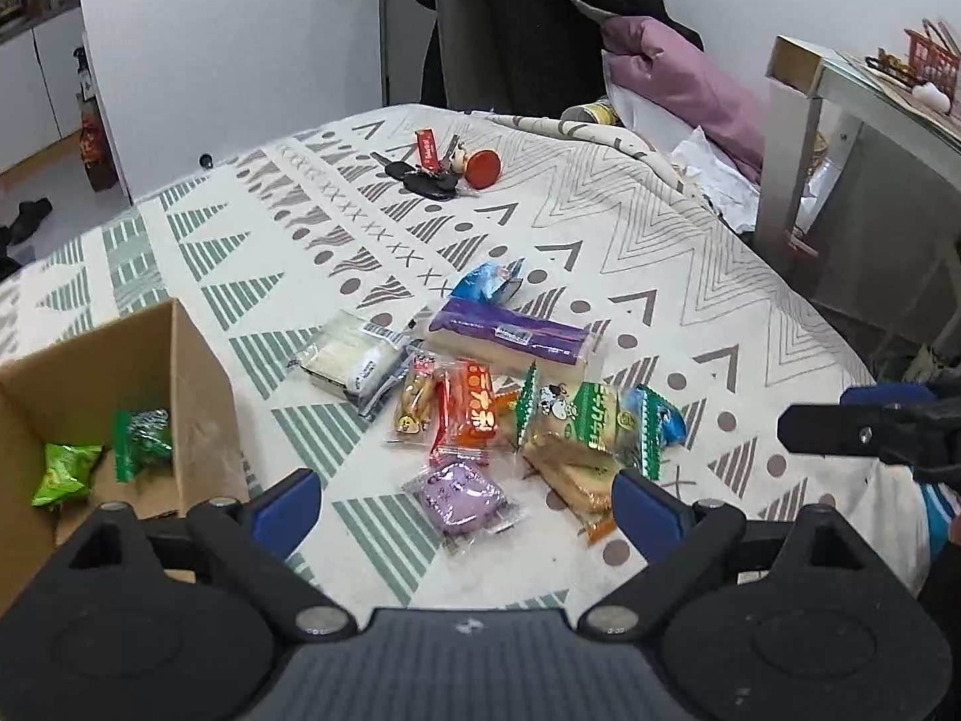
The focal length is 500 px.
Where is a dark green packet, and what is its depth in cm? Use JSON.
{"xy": [141, 433], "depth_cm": 25.1}
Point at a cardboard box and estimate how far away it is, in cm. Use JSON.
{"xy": [64, 394], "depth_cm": 23.9}
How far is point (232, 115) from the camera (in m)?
1.299
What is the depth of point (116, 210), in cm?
134.2
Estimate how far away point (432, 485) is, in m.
0.260
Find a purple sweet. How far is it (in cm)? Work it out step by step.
Location: (460, 496)
Endpoints: (431, 474), (484, 522)
Size in pixels = √((484 − 431)² + (522 − 474)²) = 72 px
Physical size ≈ 3.8 cm
Depth = focal length × physical size / size in pixels = 500 × 3.8 / 72 = 26.4 cm
